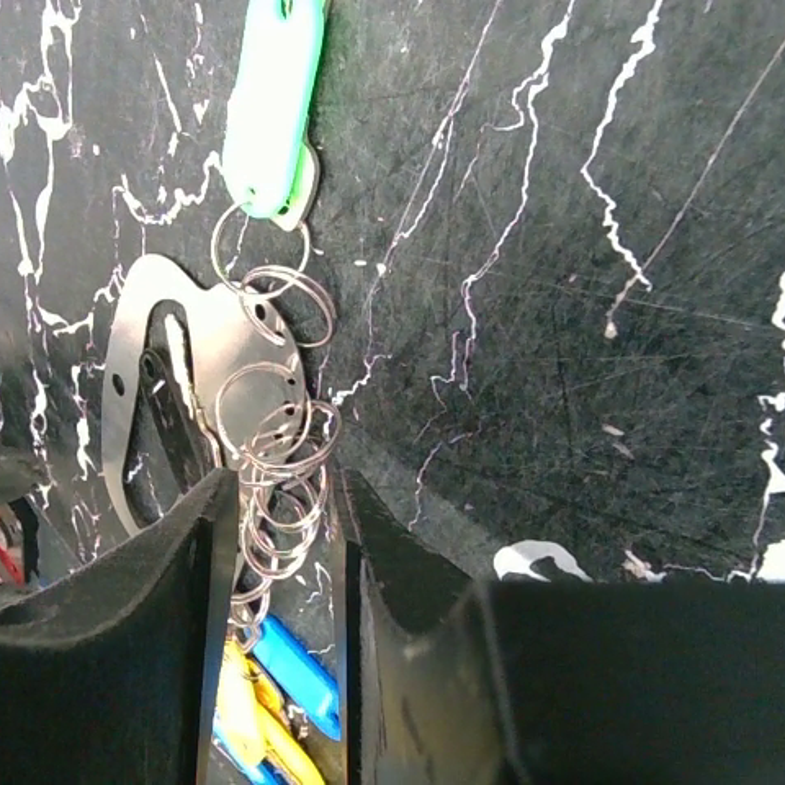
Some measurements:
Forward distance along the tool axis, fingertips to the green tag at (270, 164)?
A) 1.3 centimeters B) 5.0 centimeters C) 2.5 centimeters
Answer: B
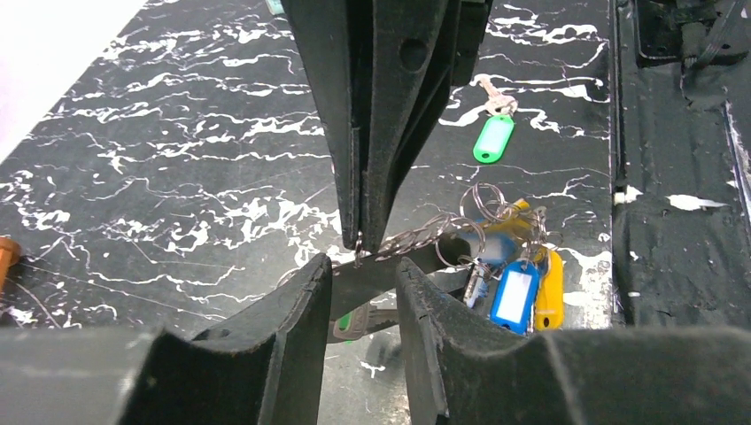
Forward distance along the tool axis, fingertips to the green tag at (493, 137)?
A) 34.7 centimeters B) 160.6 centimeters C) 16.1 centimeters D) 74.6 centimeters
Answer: C
